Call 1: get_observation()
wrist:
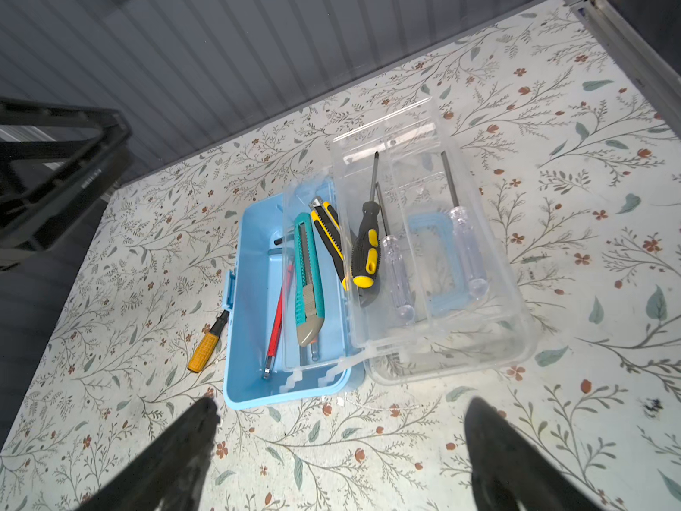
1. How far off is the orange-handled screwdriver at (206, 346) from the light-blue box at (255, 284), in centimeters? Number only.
11.7
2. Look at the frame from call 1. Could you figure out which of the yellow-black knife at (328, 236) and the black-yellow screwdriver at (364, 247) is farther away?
yellow-black knife
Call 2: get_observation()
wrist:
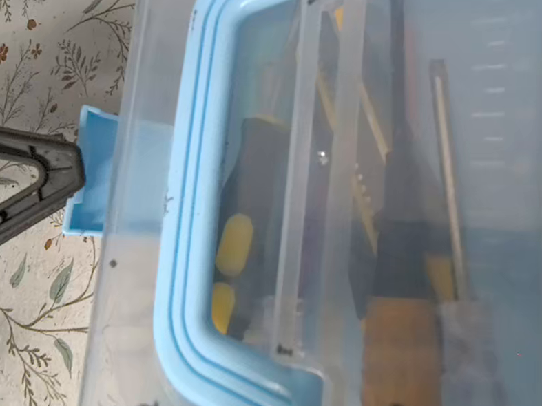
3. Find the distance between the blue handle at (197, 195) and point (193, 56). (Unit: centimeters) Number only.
4.0
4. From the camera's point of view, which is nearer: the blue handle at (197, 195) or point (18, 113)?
blue handle at (197, 195)
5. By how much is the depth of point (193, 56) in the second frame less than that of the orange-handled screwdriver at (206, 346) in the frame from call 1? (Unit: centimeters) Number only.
30.5
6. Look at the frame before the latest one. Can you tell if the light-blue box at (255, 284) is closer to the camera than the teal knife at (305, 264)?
No
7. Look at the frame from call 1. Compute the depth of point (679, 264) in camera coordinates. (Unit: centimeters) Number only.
27.3
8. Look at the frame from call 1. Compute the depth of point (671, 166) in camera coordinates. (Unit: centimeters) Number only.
30.8
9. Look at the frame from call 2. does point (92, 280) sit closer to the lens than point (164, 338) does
No
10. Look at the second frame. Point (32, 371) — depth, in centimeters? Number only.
32.9
